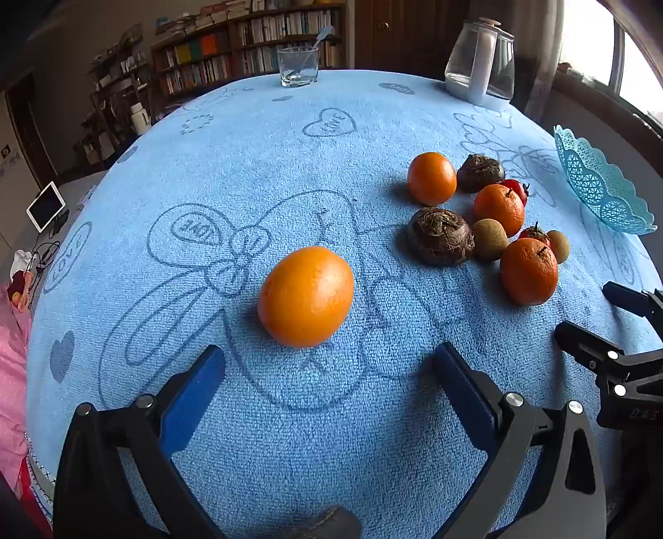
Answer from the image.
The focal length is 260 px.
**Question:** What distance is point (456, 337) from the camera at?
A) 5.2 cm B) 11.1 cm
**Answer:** B

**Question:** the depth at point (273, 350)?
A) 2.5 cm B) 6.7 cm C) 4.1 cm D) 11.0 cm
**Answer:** D

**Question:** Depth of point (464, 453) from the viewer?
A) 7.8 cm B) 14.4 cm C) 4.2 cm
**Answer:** A

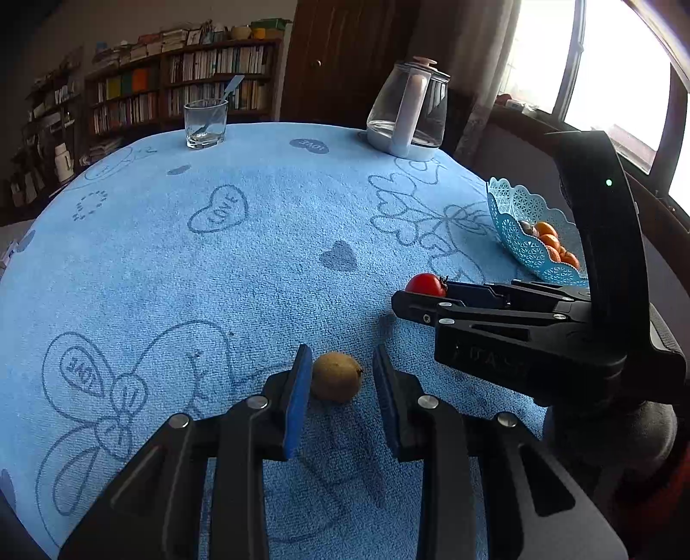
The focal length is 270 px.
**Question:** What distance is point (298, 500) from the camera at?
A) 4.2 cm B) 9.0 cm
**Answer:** B

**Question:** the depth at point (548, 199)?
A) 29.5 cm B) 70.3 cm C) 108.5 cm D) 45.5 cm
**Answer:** B

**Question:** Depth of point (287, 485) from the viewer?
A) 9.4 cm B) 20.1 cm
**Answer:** A

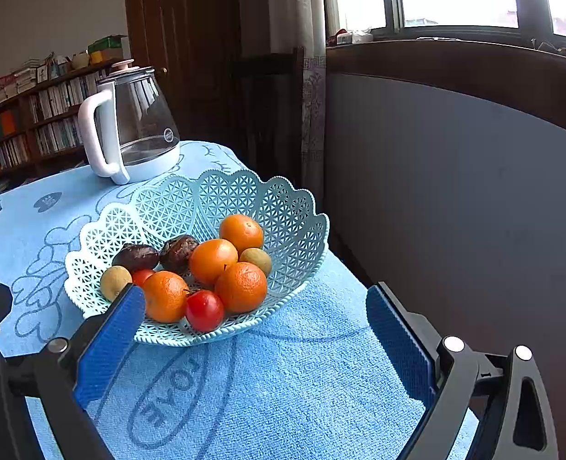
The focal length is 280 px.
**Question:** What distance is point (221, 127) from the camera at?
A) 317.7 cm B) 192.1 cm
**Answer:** B

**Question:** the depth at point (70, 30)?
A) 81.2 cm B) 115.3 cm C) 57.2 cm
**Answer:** B

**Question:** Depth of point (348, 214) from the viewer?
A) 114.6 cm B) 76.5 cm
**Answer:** A

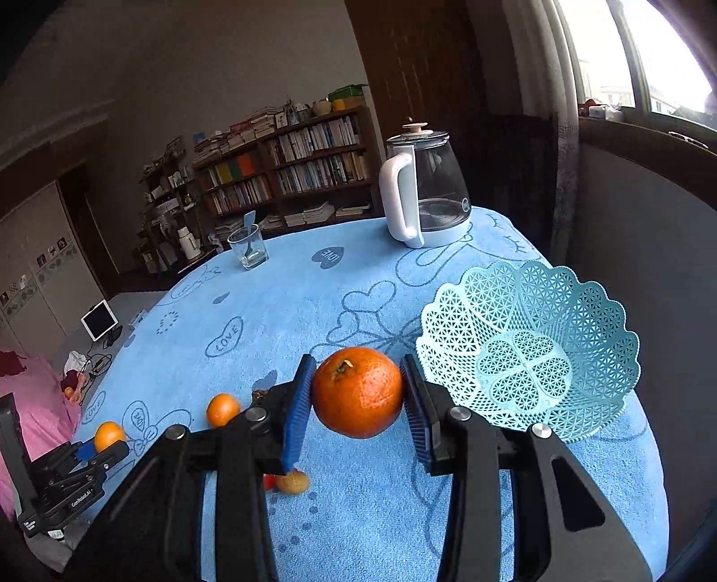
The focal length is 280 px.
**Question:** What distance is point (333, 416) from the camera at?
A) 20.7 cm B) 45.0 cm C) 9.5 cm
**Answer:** C

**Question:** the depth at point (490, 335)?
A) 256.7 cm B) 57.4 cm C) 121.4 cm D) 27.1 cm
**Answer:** D

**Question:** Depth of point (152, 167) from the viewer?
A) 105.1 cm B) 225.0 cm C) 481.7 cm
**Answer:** B

